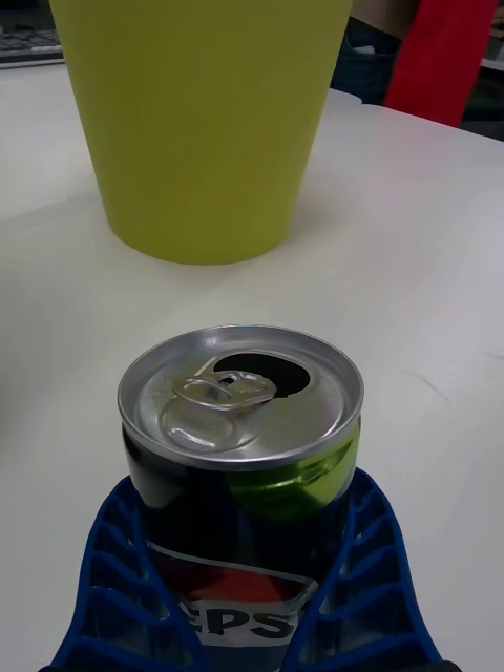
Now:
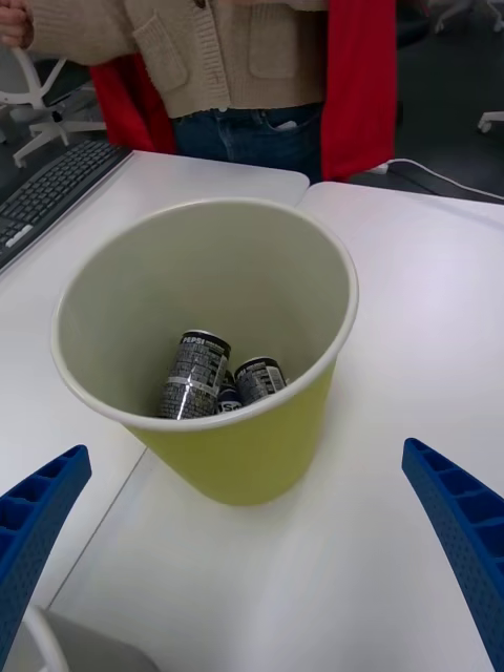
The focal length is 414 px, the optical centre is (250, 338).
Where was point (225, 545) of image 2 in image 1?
[120, 283]
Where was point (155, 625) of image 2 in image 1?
out of view
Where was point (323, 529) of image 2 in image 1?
[255, 304]
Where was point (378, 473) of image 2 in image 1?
[349, 281]
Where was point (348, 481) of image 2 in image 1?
[307, 277]
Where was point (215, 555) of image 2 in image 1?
[102, 288]
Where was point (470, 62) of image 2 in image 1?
out of view
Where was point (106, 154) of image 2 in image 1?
hidden
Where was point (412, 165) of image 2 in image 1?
hidden
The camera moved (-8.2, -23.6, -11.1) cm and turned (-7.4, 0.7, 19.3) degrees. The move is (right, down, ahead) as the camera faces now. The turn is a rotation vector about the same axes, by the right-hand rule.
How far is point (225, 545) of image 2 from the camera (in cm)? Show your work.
Match in image 1: (120, 283)
Lens distortion: small
Corrected for the turn = (120, 283) rotated by (7.4, -0.7, -19.3) degrees = (92, 277)
Parallax in y = 277 − 545 = -268 px
Pixels from centre = 277 − 338 = -61 px
Depth = (focal length × move down − pixels from centre × move ahead) ÷ parallax = (414 × (-23.6) − (-61) × (-11.1)) ÷ (-268) = (-9770.4 − 677.1) ÷ (-268) = -10447.5 ÷ (-268) = 39.0 cm
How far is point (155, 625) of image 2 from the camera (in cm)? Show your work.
Match in image 1: out of view, so can't triangulate
Depth ≈ 35.5 cm
